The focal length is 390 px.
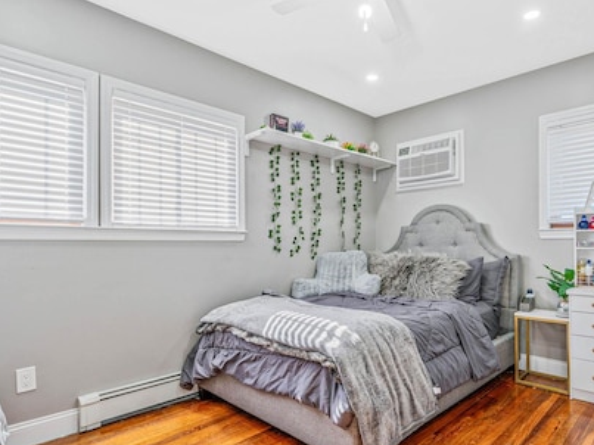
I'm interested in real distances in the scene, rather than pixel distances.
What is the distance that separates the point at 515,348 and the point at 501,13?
93.7 inches

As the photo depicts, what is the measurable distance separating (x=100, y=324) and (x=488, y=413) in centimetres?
255

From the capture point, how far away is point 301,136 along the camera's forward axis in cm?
345

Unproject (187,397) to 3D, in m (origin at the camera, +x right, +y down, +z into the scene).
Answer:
(-0.77, 1.28, 2.89)

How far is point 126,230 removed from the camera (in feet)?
8.95

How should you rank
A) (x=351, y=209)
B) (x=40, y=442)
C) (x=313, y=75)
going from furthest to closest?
(x=351, y=209), (x=313, y=75), (x=40, y=442)

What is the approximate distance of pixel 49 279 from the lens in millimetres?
2462

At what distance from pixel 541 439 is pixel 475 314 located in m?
0.94

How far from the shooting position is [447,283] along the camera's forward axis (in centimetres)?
303

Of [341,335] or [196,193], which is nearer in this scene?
[341,335]

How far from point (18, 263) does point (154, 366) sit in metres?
1.01

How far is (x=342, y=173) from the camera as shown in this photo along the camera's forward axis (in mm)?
4132

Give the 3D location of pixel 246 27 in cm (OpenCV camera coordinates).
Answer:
(-32, -133, 289)

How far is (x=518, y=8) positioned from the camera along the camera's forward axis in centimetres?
239

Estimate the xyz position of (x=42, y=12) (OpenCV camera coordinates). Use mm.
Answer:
(-1417, -1180, 2575)

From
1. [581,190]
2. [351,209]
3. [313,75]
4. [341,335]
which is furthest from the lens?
[351,209]

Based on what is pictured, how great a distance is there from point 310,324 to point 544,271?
222cm

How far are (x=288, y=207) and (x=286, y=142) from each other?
0.57 m

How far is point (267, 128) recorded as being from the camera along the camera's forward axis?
3.19m

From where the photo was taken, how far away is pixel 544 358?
295 centimetres

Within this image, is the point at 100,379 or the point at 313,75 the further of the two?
the point at 313,75

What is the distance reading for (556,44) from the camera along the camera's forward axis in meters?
2.77

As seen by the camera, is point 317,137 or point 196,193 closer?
point 196,193
